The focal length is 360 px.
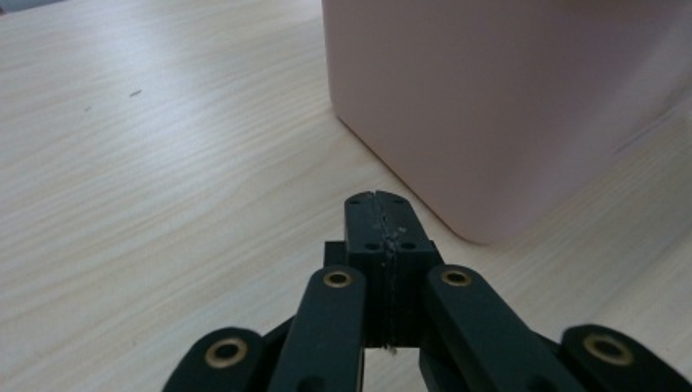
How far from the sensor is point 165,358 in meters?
0.14

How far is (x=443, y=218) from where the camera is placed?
18.6cm

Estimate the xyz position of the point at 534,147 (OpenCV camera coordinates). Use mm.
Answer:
(68, -18, 128)

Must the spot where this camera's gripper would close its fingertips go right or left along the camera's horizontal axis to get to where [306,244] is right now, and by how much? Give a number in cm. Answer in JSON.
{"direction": "left", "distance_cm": 3.0}

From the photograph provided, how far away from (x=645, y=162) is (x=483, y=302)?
22.5cm

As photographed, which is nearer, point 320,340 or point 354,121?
point 320,340

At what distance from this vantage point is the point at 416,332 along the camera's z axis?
0.08 meters

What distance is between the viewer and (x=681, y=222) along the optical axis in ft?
0.62

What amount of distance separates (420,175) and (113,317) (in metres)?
0.16

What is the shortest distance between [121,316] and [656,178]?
297 mm

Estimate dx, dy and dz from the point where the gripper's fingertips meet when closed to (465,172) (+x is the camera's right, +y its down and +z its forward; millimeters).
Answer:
(43, -18, 41)

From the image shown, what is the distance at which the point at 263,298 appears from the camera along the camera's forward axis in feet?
0.53

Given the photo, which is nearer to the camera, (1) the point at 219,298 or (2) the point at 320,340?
(2) the point at 320,340

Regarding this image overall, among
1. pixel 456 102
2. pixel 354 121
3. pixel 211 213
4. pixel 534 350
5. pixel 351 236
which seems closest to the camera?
pixel 534 350

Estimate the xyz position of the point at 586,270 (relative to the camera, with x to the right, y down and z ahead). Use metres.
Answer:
(0.117, 0.036, 0.172)

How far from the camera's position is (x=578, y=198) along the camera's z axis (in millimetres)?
200

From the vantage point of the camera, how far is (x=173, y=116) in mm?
242

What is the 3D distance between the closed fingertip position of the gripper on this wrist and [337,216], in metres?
0.08

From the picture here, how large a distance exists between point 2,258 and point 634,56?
0.906ft

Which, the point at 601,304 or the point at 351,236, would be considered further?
the point at 601,304

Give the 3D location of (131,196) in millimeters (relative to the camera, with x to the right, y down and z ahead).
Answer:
(-121, 0, 198)

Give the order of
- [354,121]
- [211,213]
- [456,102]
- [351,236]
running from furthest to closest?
[354,121] → [211,213] → [456,102] → [351,236]

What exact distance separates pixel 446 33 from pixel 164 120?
8.03 inches

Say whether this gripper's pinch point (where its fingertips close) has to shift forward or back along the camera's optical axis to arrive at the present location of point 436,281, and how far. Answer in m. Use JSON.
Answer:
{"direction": "back", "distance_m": 0.042}

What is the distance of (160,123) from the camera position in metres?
0.24

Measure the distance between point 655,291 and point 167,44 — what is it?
1.219 ft

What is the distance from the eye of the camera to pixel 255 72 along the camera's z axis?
274mm
